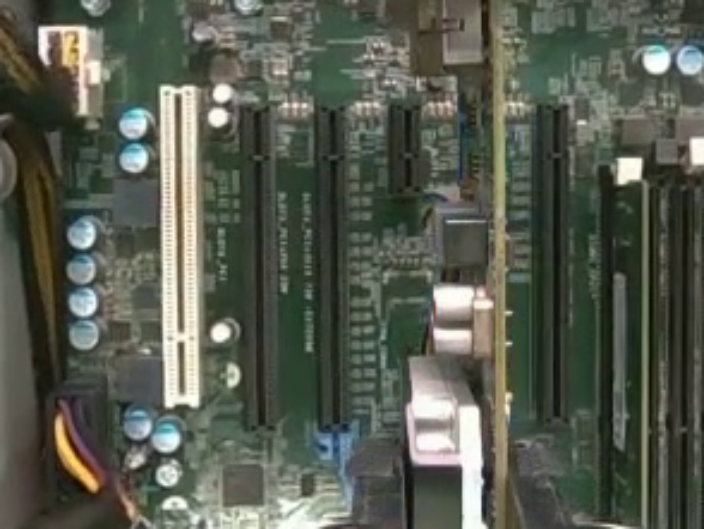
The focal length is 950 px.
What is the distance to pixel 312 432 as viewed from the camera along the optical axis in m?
0.271

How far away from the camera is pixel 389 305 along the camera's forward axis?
26.8 cm

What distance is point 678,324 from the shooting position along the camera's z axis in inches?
10.48

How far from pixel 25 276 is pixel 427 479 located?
155mm

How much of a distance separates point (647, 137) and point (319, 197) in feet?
0.305

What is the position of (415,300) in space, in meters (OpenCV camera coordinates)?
(0.018, 0.010, 0.267)

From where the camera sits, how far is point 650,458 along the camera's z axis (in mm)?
271

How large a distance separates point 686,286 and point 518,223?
51mm

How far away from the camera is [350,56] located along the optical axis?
26.0 cm

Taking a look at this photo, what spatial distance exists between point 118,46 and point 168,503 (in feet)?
0.420

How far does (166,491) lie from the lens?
0.272 metres

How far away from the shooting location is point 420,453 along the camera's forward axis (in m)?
0.142

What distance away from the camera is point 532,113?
0.262m

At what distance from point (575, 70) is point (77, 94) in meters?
0.135

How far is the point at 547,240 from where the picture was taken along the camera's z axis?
25.9cm

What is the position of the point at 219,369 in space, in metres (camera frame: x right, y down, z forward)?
(-0.036, 0.029, 0.267)

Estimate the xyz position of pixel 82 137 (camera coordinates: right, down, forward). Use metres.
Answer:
(-0.074, -0.035, 0.262)

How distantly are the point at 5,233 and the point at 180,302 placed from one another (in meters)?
0.047
